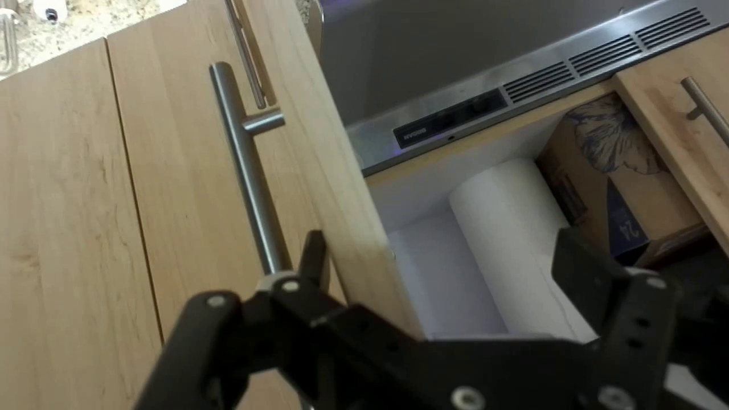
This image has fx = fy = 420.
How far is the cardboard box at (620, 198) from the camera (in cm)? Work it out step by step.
Real span ~ 21.7 cm
Edge pixels: (564, 115), (660, 257)
Span in pixels = sqrt((660 - 564)**2 + (257 - 115)**2) = 171 px
Distance from the camera = focal length * real span / span in pixels = 420 * 21.7 / 171 = 53.3 cm
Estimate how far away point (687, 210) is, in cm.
48.1
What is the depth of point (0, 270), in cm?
56.2
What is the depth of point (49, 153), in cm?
60.2
